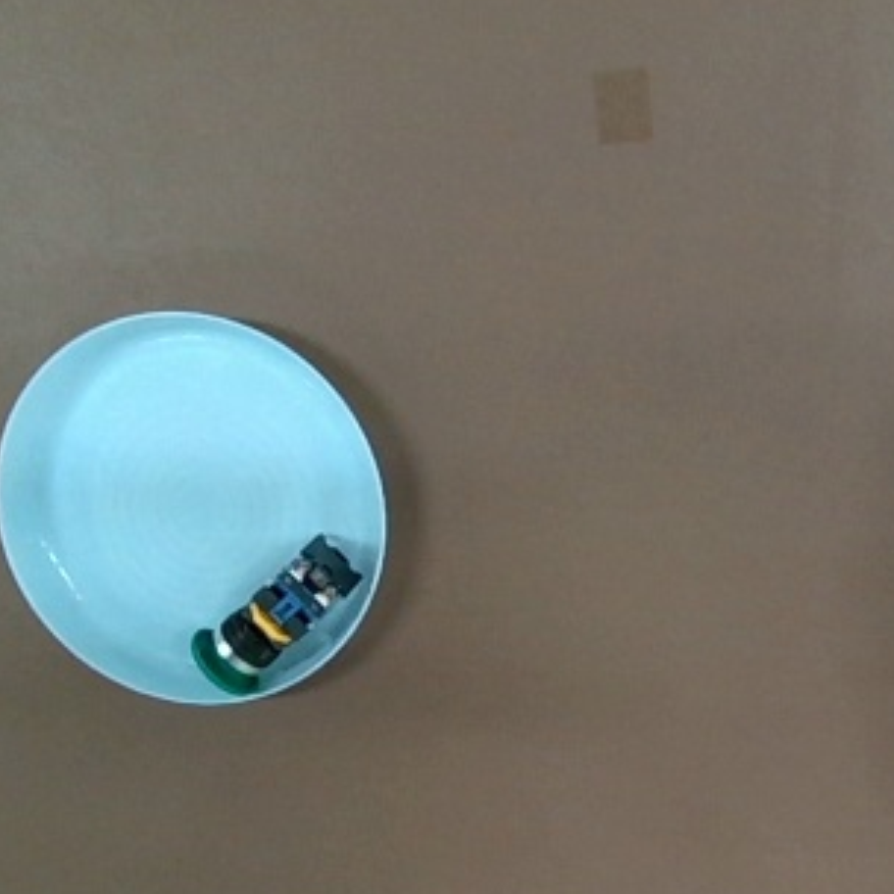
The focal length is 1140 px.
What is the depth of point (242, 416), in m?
0.532
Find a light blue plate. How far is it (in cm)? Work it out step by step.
Position in the image: (177, 451)
Opposite edges: (189, 313), (189, 701)
Apparent span = 701 - 313 = 388 px
Actual span ≈ 18.4 cm
Depth = focal length · actual span / apparent span = 1140 · 18.4 / 388 = 54.1 cm
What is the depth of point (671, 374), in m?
0.518
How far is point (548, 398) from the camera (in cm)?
52.4
